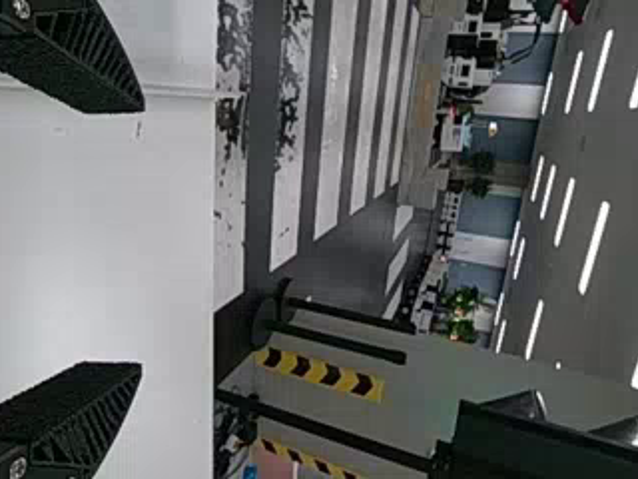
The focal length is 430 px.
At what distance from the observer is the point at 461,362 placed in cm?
278.8

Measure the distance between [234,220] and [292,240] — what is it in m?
0.81

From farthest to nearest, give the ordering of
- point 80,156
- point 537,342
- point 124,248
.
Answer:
1. point 537,342
2. point 124,248
3. point 80,156

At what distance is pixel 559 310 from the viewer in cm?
686.6

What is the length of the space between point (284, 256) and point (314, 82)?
1139 millimetres

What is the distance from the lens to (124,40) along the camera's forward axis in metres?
0.40

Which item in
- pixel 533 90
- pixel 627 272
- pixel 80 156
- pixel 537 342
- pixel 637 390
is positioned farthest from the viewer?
pixel 533 90

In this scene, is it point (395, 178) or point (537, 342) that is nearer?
point (395, 178)

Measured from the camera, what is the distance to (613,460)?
1444mm

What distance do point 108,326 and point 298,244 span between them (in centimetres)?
259.9

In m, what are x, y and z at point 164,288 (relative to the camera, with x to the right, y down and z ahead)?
(-0.189, 0.060, 0.522)

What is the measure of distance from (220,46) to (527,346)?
8.55 m

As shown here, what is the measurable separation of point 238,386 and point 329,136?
1.88 m

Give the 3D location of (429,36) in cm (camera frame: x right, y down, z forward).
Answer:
(161.0, -296.1, 632.5)

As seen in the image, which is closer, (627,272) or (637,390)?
(637,390)

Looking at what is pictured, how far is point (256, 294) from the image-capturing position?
2.54 m

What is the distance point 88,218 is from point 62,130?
8.3 centimetres

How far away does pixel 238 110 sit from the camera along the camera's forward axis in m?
2.00

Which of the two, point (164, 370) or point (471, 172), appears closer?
point (164, 370)

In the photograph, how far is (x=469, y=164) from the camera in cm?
1458.6

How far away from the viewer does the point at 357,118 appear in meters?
3.85

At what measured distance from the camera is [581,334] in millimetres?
5545

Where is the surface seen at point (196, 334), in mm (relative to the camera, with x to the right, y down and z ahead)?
(-174, 134, 606)
